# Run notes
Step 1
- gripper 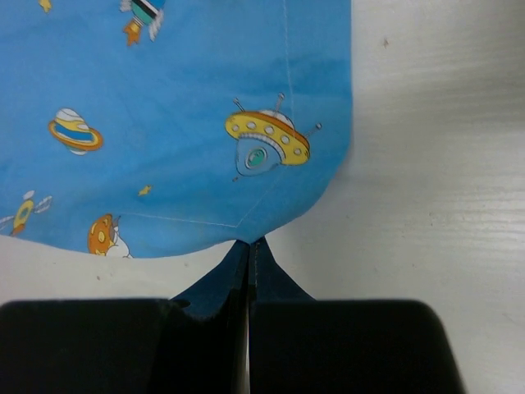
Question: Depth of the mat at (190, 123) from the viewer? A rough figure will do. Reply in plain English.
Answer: About 20 cm.

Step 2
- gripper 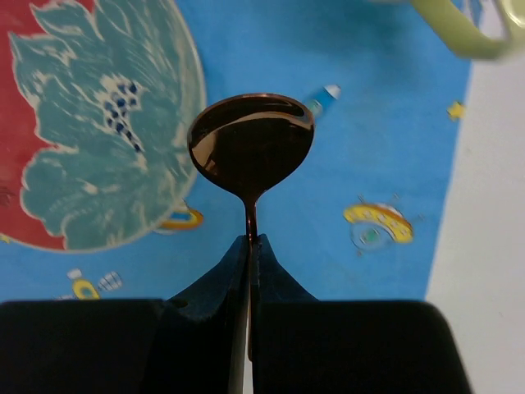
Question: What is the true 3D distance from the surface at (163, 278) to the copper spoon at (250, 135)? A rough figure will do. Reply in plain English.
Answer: Around 20 cm, point to point.

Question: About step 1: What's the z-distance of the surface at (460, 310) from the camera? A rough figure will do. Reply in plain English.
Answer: I'd say 18 cm.

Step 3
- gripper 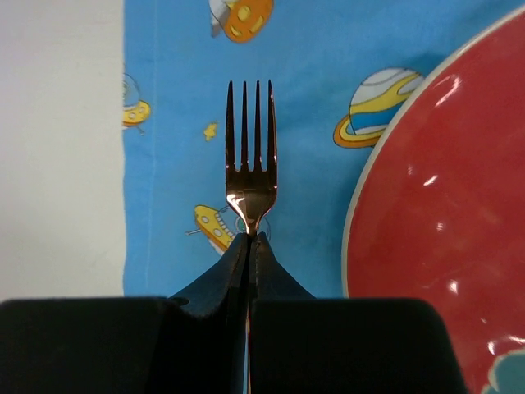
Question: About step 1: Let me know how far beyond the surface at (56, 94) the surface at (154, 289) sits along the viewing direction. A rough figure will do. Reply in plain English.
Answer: The gap is 6 cm.

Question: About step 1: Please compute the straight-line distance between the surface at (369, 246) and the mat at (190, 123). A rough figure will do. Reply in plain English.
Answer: About 13 cm apart.

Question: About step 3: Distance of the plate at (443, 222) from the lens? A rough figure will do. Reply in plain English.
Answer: About 14 cm from the camera.

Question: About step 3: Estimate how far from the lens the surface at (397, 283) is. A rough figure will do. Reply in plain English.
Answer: Roughly 15 cm from the viewpoint.

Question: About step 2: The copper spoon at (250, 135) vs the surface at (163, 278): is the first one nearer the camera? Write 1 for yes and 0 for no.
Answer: 1

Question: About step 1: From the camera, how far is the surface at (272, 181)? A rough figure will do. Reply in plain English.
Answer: Roughly 19 cm from the viewpoint.

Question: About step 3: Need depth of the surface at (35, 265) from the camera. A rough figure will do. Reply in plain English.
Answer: Roughly 30 cm from the viewpoint.

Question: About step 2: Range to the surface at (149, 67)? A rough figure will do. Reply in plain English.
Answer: About 21 cm from the camera.

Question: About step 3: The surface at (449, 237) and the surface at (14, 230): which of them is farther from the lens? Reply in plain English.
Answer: The surface at (14, 230), it's more distant.

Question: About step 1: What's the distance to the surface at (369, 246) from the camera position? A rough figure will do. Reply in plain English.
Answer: 18 cm.

